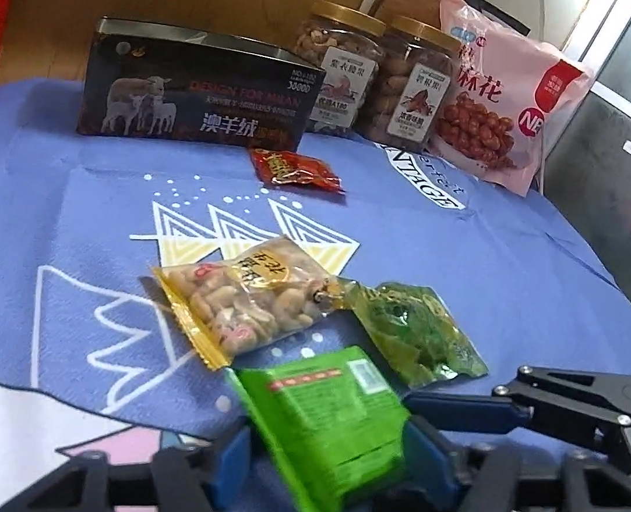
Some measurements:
[INFO] measured depth of the bright green foil snack packet at (331,432): 5.8 inches
[INFO] distance from camera to the yellow peanut pouch at (239,298): 7.4 inches
[INFO] d_depth(point (496,128), point (458,482)): 18.0 inches
[INFO] distance camera to point (535,44): 19.5 inches
[INFO] dist the bright green foil snack packet at (331,432) to the yellow peanut pouch at (239,298): 2.8 inches
